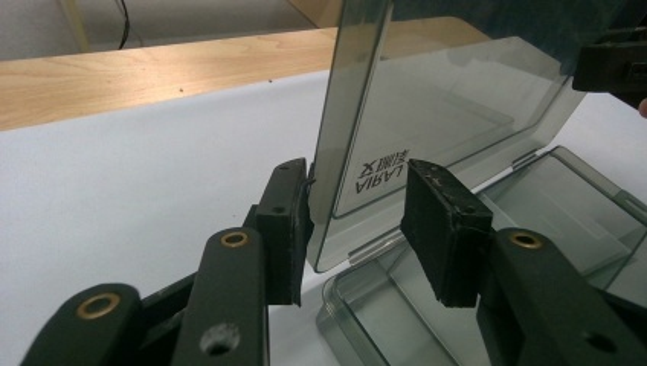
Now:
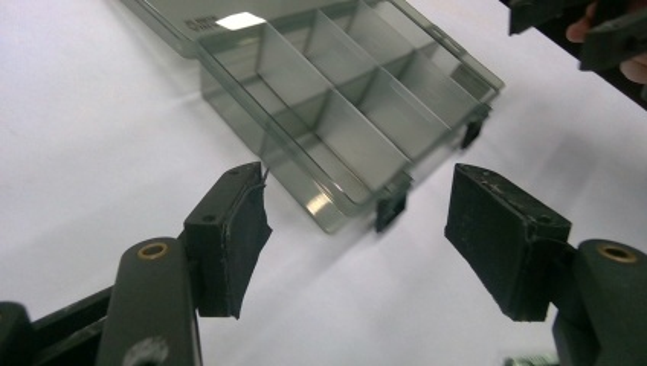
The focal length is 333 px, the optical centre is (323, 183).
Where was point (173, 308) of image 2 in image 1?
on the gripper
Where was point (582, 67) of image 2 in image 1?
moved
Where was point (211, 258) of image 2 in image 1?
on the gripper
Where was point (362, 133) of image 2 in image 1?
out of view
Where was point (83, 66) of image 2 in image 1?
[161, 281]
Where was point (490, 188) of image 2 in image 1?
on the gripper
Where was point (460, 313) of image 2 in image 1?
out of view
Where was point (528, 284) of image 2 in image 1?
on the gripper
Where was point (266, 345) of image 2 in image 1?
out of view
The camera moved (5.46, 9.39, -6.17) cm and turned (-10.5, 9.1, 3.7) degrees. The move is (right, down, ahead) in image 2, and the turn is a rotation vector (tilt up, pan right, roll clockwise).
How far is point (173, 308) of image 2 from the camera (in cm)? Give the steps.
In image 1: it moves with the camera, so can't triangulate
Depth ≈ 5.3 cm
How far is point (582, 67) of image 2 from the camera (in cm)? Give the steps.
In image 1: it moved, so can't triangulate
Depth ≈ 18.4 cm
